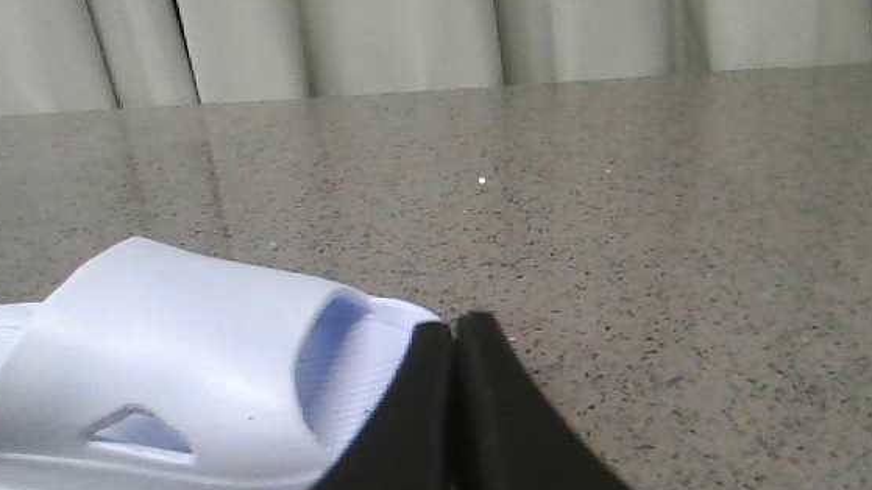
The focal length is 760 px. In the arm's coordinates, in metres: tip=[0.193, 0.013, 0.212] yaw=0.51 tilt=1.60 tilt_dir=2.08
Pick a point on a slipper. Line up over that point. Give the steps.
Slipper: pixel (178, 392)
Going straight down, the gripper lands: below the picture
Offset right in the picture ~ -0.081 m
Offset up in the picture ~ 0.080 m
Picture right, in the arm's axes = (cos(yaw), sin(yaw)) = (cos(0.51), sin(0.51)) = (0.873, 0.488)
Picture up, in the arm's axes = (-sin(yaw), cos(yaw)) = (-0.488, 0.873)
Move = offset right * picture right + offset up * picture up = -0.081 * (0.873, 0.488) + 0.080 * (-0.488, 0.873) = (-0.110, 0.030) m
New position = tip + move = (0.193, 0.013) + (-0.110, 0.030) = (0.083, 0.043) m
Distance to move = sqrt((-0.110)**2 + 0.030**2) = 0.114 m
Lined up already (within 0.02 m)? 0.114 >= 0.02, so no
